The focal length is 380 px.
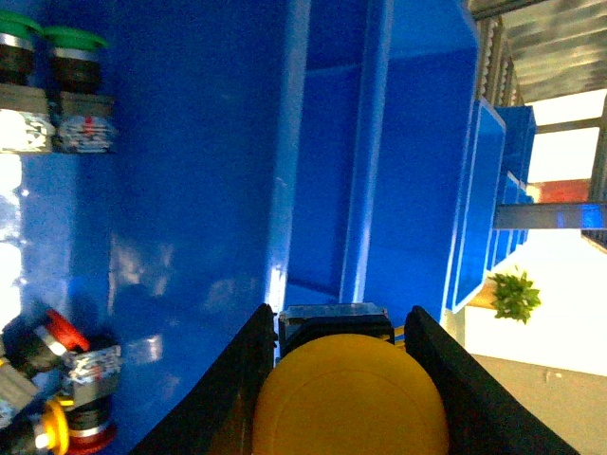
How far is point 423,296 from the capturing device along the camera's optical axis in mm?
598

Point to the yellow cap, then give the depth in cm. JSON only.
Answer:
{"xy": [350, 403], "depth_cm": 6.7}

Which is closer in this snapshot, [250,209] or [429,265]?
[250,209]

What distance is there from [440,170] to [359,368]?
0.55 metres

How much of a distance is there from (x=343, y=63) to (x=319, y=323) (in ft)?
0.82

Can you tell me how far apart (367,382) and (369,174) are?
0.23 meters

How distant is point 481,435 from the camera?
0.07 meters

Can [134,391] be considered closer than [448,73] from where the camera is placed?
Yes

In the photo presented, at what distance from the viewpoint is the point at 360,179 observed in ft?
0.93

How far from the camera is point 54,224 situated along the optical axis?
0.26 metres

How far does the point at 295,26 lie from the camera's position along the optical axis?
7.27 inches

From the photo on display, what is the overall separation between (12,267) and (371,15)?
0.956 feet

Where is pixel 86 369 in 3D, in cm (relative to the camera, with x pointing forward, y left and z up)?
(26.1, 15.1, -9.6)

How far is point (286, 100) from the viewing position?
18.8 centimetres

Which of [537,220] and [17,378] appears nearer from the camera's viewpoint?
[17,378]

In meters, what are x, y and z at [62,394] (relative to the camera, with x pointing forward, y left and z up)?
(0.258, 0.166, -0.112)

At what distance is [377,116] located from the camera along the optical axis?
276 mm

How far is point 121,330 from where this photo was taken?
28.2cm
